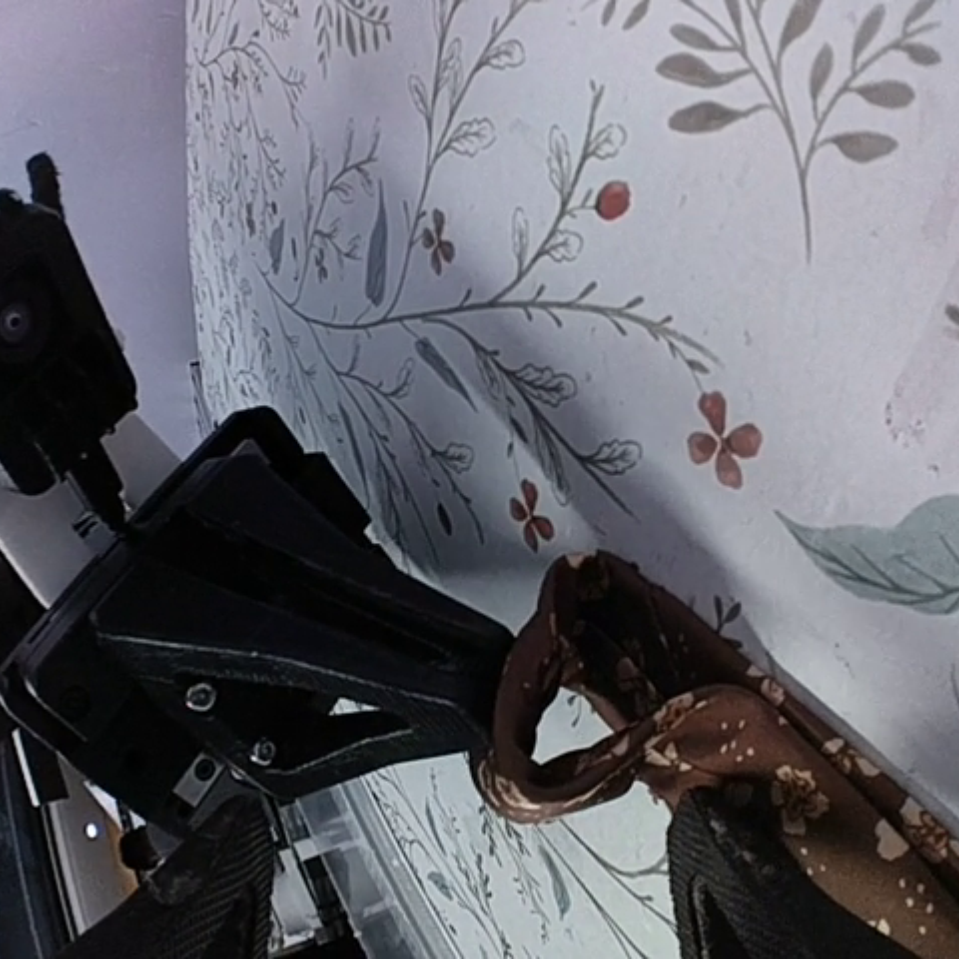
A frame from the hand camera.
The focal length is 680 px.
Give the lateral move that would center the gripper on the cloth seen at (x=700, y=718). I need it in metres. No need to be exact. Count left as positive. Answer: -0.03
